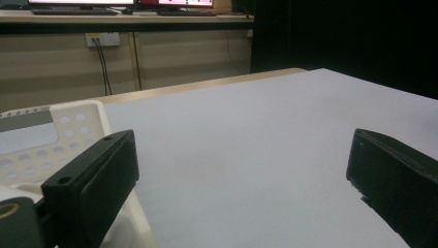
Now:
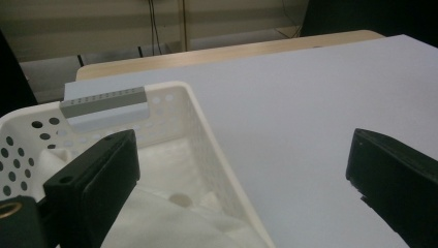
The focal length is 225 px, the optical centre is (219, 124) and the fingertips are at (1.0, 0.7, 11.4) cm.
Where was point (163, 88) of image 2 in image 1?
[72, 106]
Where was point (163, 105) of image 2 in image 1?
[74, 126]
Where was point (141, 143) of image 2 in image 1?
[47, 173]
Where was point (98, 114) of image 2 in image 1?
out of view
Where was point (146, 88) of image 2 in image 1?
[51, 107]
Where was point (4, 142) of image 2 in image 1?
out of view
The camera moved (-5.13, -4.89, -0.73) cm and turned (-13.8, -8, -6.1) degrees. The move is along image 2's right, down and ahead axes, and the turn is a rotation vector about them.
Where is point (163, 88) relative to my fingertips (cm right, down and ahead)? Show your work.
Same point in image 1: (72, 106)
Lens distortion: small
With the camera's turn undone = (72, 106) rotated by (13.8, 8, 6.1) degrees = (112, 39)
Disparity in x = 112 - 163 = -51 px
Pixels from centre = 112 - 219 = -107 px
Depth = (focal length * move right - pixels from centre * move ahead) / disparity = (225 * (-5.13) - (-107) * (-0.73)) / (-51) = (-1154.25 - 78.11) / (-51) = -1232.36 / (-51) = 24.2 cm
Right of the camera = (x - centre x) * depth / focal length = (163 - 219) * 24.2 / 225 = -6.0 cm
Down from the camera = (y - centre y) * depth / focal length = (88 - 124) * 24.2 / 225 = -3.9 cm
From the fingertips = (right, down, depth) - fingertips = (-6.0, -3.9, 24.2) - (1.0, 0.7, 11.4) = (-7.0, -4.6, 12.8) cm
Between the fingers? no
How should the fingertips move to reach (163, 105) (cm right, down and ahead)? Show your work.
Same point in image 1: (74, 126)
Lens distortion: small
With the camera's turn undone = (74, 126) rotated by (13.8, 8, 6.1) degrees = (114, 59)
Disparity in x = 114 - 163 = -49 px
Pixels from centre = 114 - 219 = -105 px
Depth = (focal length * move right - pixels from centre * move ahead) / disparity = (225 * (-5.13) - (-105) * (-0.73)) / (-49) = (-1154.25 - 76.65) / (-49) = -1230.9 / (-49) = 25.1 cm
Right of the camera = (x - centre x) * depth / focal length = (163 - 219) * 25.1 / 225 = -6.2 cm
Down from the camera = (y - centre y) * depth / focal length = (105 - 124) * 25.1 / 225 = -2.1 cm
From the fingertips = (right, down, depth) - fingertips = (-6.2, -2.1, 25.1) - (1.0, 0.7, 11.4) = (-7.2, -2.8, 13.7) cm
Between the fingers? no
